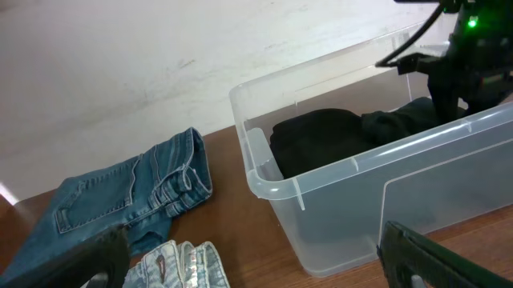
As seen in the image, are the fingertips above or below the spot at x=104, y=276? above
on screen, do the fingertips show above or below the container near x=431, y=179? below
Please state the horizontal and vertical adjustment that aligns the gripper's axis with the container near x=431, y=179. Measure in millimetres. 141 mm right and 44 mm down
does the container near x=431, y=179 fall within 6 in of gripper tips no
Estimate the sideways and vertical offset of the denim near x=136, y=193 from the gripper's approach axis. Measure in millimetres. 190 mm left and 175 mm down
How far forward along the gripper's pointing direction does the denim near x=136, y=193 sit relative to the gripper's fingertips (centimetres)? approximately 26.1 cm
